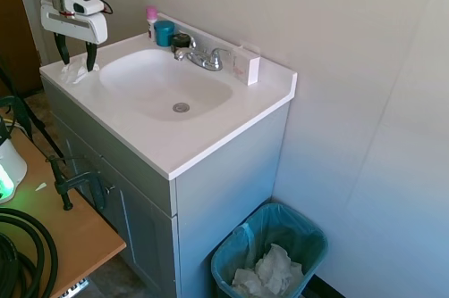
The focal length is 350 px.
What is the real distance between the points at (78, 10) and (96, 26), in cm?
5.6
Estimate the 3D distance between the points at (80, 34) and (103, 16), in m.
0.079
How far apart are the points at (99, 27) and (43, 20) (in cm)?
18.7
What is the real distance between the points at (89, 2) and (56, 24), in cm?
13.3
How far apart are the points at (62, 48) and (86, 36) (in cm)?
11.9
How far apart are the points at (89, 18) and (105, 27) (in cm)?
5.0
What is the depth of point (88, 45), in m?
0.955
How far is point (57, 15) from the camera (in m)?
0.944
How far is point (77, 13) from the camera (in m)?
0.898
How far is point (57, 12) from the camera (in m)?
0.937
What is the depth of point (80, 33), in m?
0.935
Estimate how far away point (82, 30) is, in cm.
92.9
